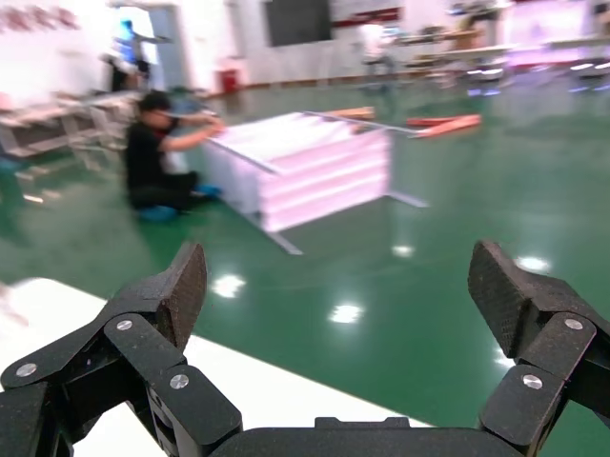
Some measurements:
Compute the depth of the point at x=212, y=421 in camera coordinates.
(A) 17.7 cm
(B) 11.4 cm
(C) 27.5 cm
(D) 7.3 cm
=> D
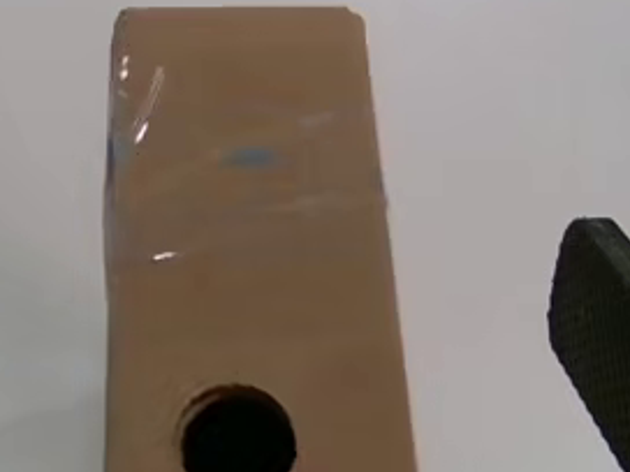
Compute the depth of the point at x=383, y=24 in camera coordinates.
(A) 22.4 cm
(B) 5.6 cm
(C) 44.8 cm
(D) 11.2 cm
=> C
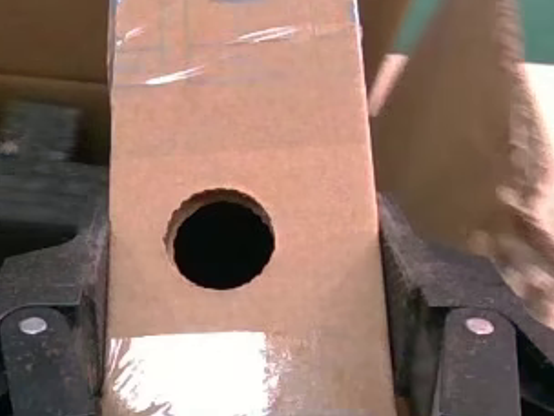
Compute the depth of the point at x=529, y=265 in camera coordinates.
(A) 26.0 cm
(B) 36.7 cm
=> A
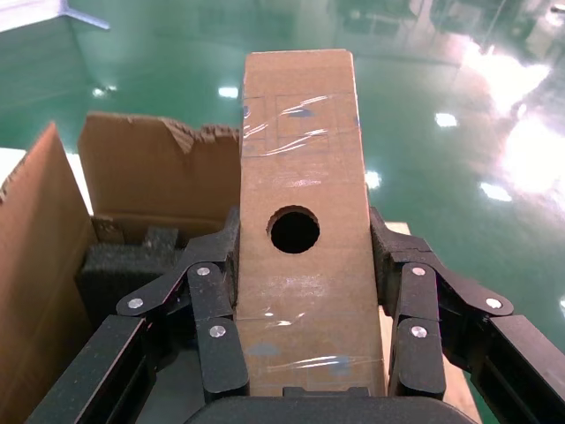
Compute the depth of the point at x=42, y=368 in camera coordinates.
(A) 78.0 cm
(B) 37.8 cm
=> B
